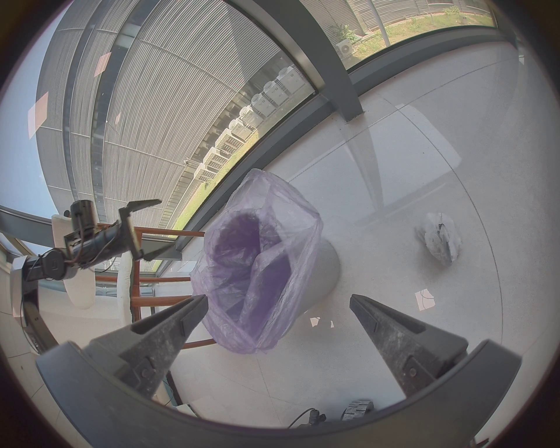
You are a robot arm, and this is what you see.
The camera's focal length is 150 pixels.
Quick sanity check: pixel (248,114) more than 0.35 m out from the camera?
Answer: yes
